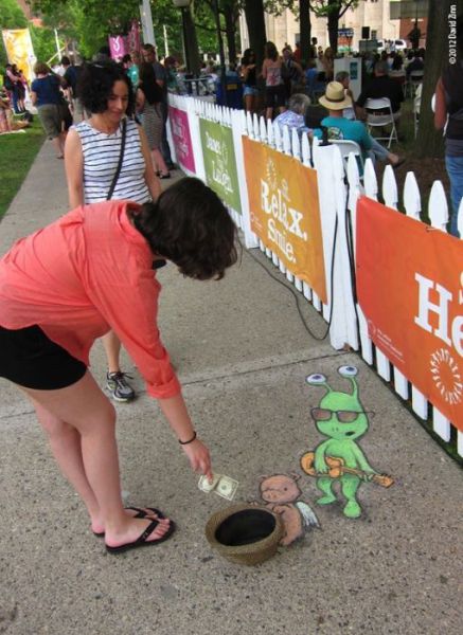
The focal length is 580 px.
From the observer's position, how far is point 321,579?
208 centimetres

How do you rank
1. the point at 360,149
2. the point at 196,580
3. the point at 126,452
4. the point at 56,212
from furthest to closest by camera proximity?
the point at 56,212
the point at 360,149
the point at 126,452
the point at 196,580

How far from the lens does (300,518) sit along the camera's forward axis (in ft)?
7.65

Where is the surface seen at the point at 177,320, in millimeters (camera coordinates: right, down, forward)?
(-401, 20, 4289)

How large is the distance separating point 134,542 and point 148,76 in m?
7.21

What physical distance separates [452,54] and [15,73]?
20963mm

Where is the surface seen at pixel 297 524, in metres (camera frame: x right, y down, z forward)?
(0.26, 0.83, 2.30)

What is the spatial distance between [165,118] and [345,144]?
207 inches

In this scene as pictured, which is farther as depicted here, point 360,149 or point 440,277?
point 360,149

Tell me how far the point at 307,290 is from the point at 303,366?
93 centimetres

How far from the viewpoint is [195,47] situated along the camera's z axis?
65.2 feet

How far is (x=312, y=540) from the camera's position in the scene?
224 centimetres

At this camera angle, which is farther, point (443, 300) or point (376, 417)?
point (376, 417)

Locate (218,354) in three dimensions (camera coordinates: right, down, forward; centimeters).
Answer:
(-8, 23, 371)

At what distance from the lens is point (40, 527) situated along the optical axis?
8.04 feet

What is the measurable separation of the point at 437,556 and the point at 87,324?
4.92 ft

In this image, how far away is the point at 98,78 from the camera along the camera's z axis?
110 inches

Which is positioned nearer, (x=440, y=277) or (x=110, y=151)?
(x=440, y=277)

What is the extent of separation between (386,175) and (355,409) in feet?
3.82

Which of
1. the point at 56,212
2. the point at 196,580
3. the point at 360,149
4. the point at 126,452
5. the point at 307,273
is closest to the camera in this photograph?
the point at 196,580

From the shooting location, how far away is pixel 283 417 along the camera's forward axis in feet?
9.76

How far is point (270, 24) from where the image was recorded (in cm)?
7356

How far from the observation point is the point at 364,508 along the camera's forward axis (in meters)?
2.35
